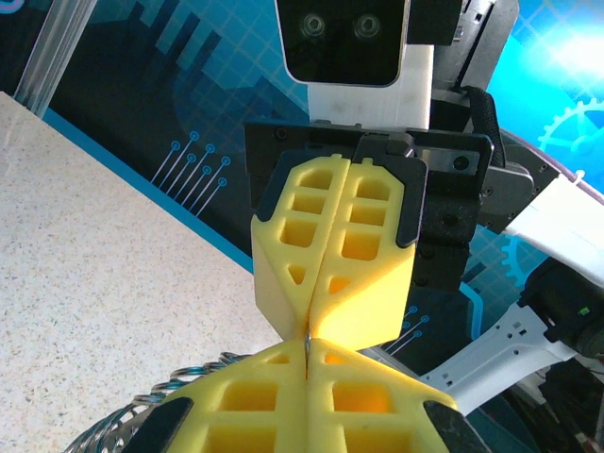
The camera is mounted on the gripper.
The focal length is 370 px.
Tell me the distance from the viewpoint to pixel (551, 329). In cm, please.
Around 39 cm.
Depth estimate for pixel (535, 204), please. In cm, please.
Somewhere near 25 cm.
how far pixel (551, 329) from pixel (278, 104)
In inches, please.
~20 in
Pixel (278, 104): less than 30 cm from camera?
No.
